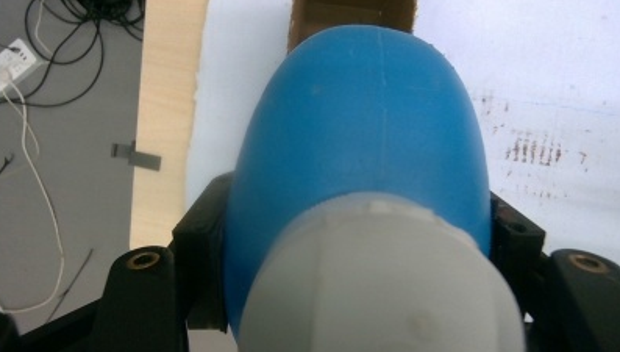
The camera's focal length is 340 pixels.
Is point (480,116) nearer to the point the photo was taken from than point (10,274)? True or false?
True
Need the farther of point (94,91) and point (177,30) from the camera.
Point (94,91)
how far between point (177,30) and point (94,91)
About 86.2 centimetres
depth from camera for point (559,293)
About 7.2 centimetres
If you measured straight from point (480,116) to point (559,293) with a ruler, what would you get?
About 42.1 centimetres
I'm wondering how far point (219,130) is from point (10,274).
About 130.0 centimetres
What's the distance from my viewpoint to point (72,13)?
About 107.2 centimetres
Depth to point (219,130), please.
About 45.8 centimetres
